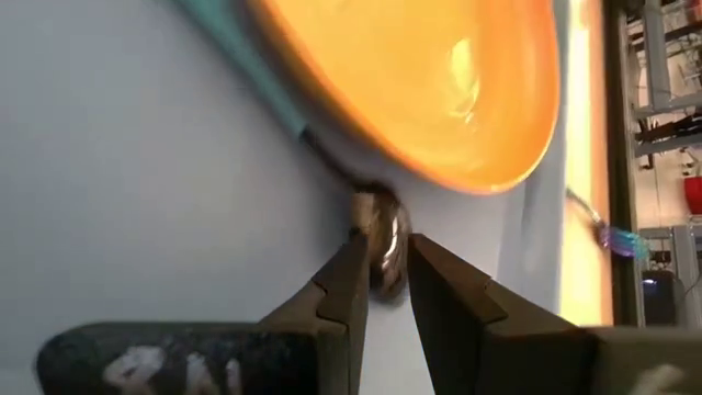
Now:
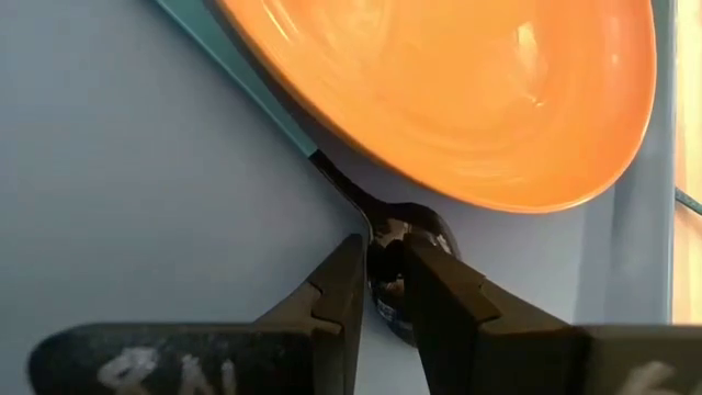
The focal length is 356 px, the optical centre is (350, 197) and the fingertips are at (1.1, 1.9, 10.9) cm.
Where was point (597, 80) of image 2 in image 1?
[518, 96]
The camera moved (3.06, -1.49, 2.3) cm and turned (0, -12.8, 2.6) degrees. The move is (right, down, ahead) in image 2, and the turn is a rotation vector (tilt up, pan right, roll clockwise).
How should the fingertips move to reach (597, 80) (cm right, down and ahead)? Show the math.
Match in image 1: (518, 96)
Lens distortion: small
Corrected for the turn = (518, 96) rotated by (0, 12.8, -2.6) degrees = (623, 71)
Disparity in x = 623 − 597 = 26 px
Pixels from centre = 623 − 350 = 273 px
Depth = (focal length × move right − pixels from centre × move ahead) ÷ disparity = (356 × 3.06 − 273 × 2.3) ÷ 26 = (1089.36 − 627.9) ÷ 26 = 461.46 ÷ 26 = 17.7 cm
Right of the camera ≈ 12.4 cm
Down from the camera ≈ -5.9 cm
Offset = (right, down, depth) − fingertips = (12.4, -5.9, 17.7) − (1.1, 1.9, 10.9) = (11.3, -7.8, 6.8) cm
Is that point where the fingertips would close? no
